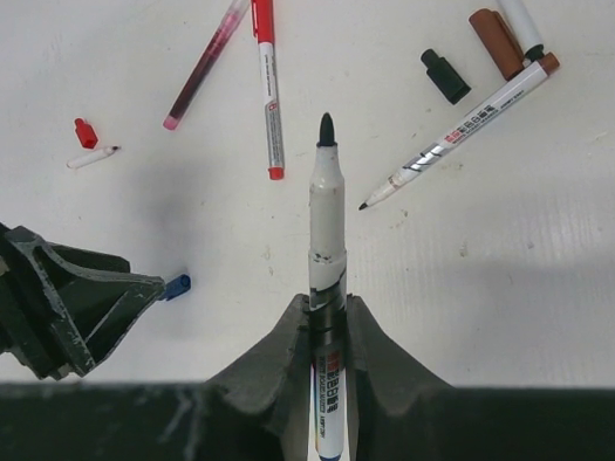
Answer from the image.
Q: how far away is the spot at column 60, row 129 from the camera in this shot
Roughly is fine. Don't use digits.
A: five hundred twenty-eight millimetres
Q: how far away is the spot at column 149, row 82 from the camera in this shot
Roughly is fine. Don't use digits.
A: four hundred thirty-three millimetres
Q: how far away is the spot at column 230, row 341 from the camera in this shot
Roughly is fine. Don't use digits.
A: three hundred sixty-five millimetres
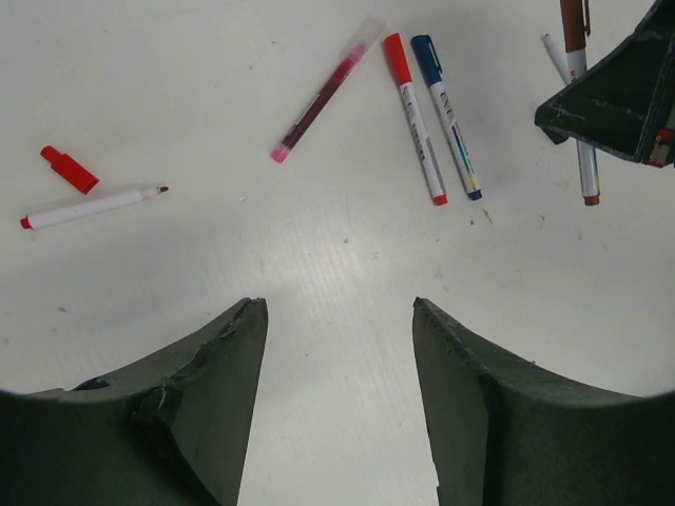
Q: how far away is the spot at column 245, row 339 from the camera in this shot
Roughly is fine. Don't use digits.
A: one hundred seventeen millimetres
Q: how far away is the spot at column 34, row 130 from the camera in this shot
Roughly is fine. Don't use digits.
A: two hundred sixty-three millimetres
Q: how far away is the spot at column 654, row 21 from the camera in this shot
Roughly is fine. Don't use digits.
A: one hundred ninety-nine millimetres
